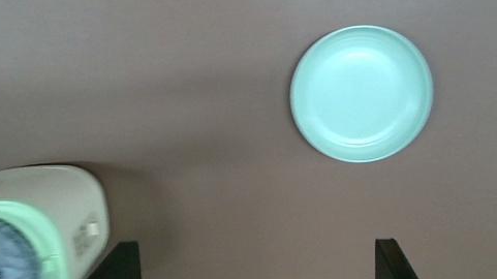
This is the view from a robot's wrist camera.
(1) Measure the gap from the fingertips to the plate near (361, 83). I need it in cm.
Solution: 44.8
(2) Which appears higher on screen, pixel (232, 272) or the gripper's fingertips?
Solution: the gripper's fingertips
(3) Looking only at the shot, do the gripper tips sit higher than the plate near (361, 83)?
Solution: no
